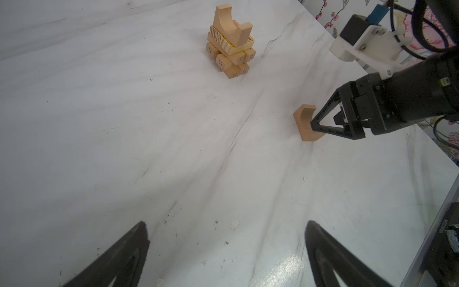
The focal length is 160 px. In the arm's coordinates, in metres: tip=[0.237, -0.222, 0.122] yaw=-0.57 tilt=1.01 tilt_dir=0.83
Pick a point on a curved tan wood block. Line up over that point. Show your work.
Curved tan wood block: pixel (236, 34)
Where the gripper would land: (199, 236)
Offset right in the picture ≈ 0.030 m
Offset up in the picture ≈ 0.265 m
Picture right, in the arm's axes = (cos(yaw), sin(yaw)) = (cos(-0.57), sin(-0.57)) = (0.842, -0.540)
Picture up, in the arm's axes = (-sin(yaw), cos(yaw)) = (0.540, 0.842)
Move = offset right × picture right + offset up × picture up = 0.030 × (0.842, -0.540) + 0.265 × (0.540, 0.842) = (0.168, 0.207) m
New position = tip + move = (0.237, -0.222) + (0.168, 0.207) = (0.405, -0.015) m
Distance to move = √(0.168² + 0.207²) = 0.267 m
Already lined up (within 0.02 m)? 0.267 ≥ 0.02, so no
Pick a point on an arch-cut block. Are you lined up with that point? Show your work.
Arch-cut block: pixel (303, 114)
Where the gripper would land: (199, 236)
Offset right in the picture ≈ 0.179 m
Offset up in the picture ≈ 0.187 m
Picture right, in the arm's axes = (cos(yaw), sin(yaw)) = (cos(-0.57), sin(-0.57)) = (0.842, -0.540)
Picture up, in the arm's axes = (-sin(yaw), cos(yaw)) = (0.540, 0.842)
Move = offset right × picture right + offset up × picture up = 0.179 × (0.842, -0.540) + 0.187 × (0.540, 0.842) = (0.252, 0.061) m
New position = tip + move = (0.237, -0.222) + (0.252, 0.061) = (0.489, -0.161) m
Distance to move = √(0.252² + 0.061²) = 0.259 m
Lined up (within 0.02 m)? 0.259 ≥ 0.02, so no
